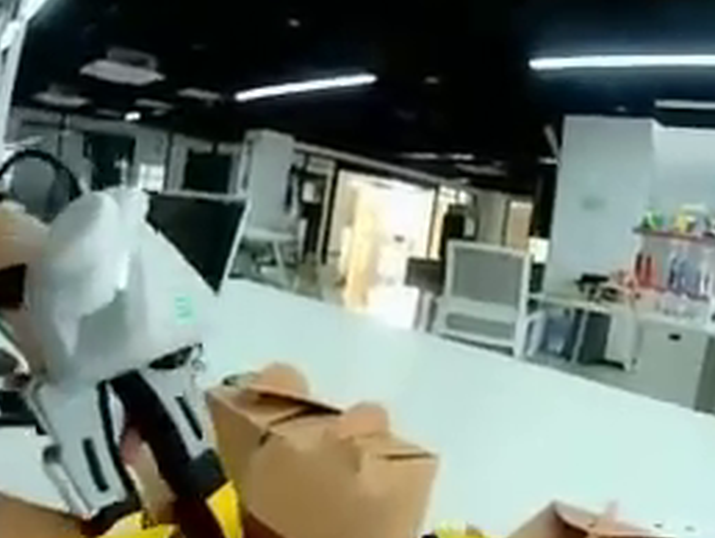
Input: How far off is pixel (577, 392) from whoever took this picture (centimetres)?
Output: ~102.0 cm
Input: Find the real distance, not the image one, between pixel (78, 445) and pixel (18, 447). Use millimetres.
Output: ~299 mm
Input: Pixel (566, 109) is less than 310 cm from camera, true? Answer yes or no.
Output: no
